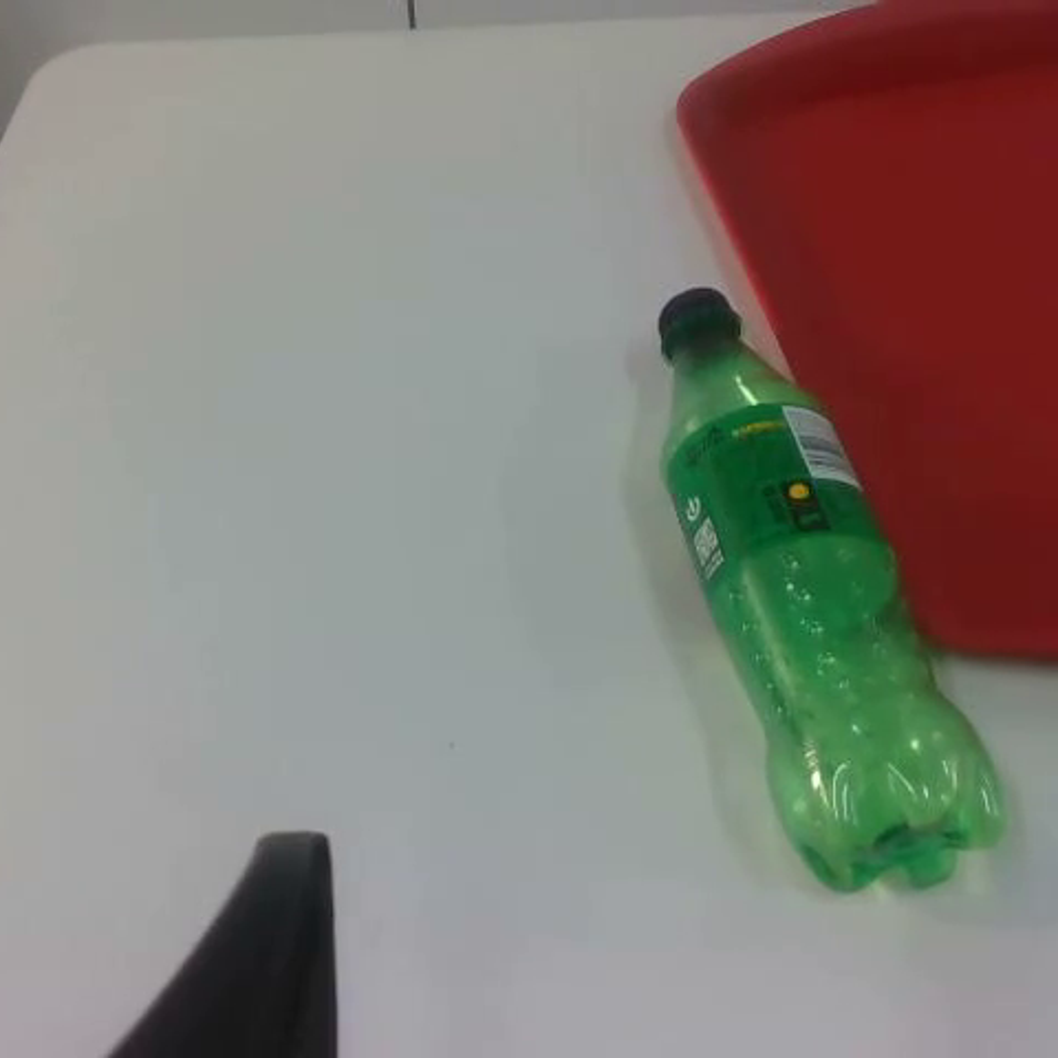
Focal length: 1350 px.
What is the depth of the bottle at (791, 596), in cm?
41.9
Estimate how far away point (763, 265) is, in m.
0.585
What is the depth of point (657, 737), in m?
0.452
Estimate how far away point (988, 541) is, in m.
0.486
